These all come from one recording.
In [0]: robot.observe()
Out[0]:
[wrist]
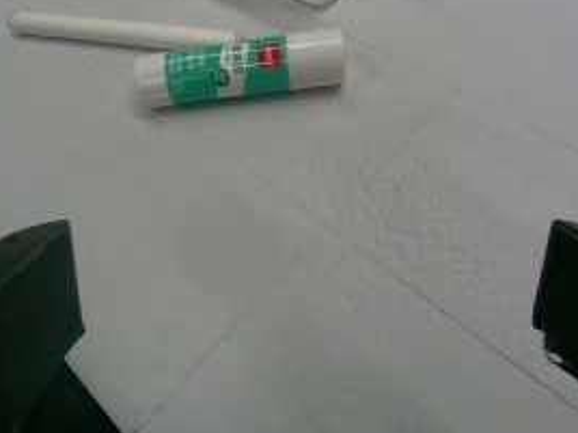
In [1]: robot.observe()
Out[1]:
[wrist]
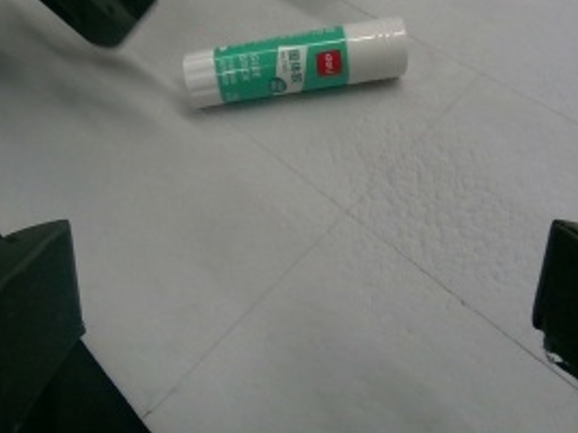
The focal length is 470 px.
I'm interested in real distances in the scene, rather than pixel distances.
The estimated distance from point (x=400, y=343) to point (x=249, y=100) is 12.6cm.
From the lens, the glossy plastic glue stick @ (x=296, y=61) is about 20.0cm away.
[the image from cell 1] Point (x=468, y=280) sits 17.4cm from the camera.
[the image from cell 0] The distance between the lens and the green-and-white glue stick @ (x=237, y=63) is 20.8cm.
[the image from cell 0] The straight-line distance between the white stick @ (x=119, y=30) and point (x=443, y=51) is 16.9cm.
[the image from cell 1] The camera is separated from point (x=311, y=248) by 18.5cm.
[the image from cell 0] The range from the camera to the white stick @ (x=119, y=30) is 24.8cm.
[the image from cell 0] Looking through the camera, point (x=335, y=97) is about 22.4cm away.
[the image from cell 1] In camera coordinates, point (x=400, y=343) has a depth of 16.7cm.
